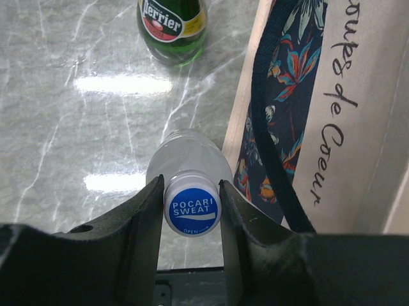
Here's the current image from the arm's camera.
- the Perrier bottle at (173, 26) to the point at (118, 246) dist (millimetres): 179
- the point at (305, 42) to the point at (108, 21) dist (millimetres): 232
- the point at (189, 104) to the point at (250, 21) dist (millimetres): 131
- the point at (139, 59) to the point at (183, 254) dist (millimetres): 269
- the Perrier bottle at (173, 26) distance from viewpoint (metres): 0.194
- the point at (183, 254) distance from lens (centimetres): 35.3
